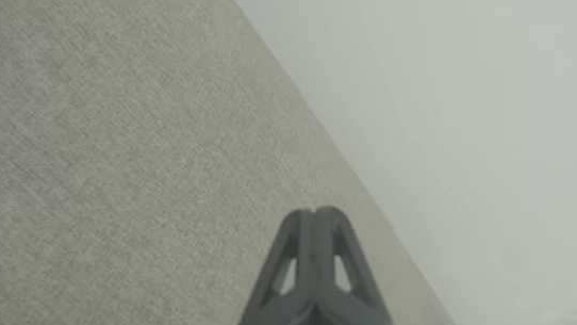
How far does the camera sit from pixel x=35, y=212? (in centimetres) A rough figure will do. Approximately 19 cm.
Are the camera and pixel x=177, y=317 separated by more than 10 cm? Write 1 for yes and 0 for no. 1
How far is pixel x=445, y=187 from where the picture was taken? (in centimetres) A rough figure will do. Approximately 70 cm.
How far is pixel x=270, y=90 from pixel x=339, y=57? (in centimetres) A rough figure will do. My estimate is 26 cm.
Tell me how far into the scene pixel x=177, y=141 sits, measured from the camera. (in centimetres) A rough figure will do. That's 27 cm.
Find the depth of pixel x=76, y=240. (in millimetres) 196 mm from the camera.
